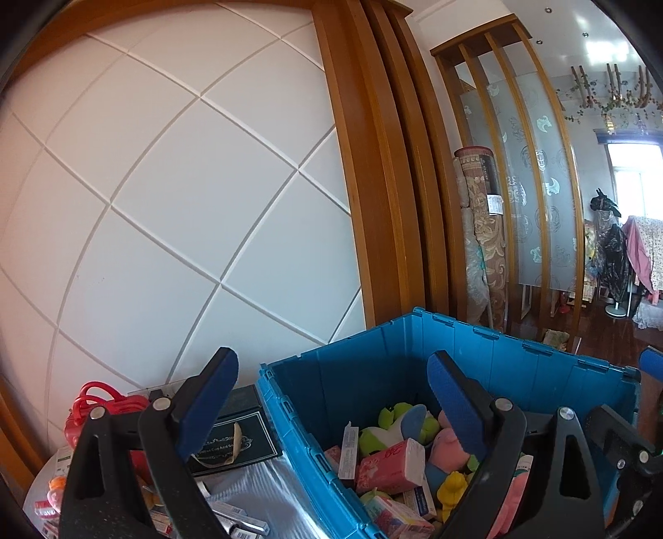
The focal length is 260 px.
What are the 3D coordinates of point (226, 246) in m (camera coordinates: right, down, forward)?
(-0.293, -0.096, 0.675)

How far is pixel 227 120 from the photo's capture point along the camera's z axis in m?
0.616

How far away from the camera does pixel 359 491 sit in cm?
31.9

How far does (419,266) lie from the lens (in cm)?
82.1

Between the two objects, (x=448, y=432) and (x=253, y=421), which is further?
(x=253, y=421)

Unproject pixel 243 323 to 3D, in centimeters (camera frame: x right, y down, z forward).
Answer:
(-25.7, 12.6, 72.1)

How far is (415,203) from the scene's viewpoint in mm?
826

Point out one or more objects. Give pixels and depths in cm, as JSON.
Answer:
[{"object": "dark box", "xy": [235, 431], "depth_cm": 47.2}, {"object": "wooden pillar", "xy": [373, 165], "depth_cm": 73.9}, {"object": "blue crate", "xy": [497, 336], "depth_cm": 39.0}]

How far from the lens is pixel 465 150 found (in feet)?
3.091

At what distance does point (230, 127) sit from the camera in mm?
625

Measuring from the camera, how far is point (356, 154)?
2.324 ft

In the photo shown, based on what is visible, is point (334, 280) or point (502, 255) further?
point (502, 255)

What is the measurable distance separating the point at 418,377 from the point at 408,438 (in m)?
0.251

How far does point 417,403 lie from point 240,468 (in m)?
0.493

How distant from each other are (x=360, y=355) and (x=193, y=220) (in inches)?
22.14

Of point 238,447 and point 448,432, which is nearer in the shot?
point 448,432

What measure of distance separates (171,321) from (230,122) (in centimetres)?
61.3

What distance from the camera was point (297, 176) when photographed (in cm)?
74.7
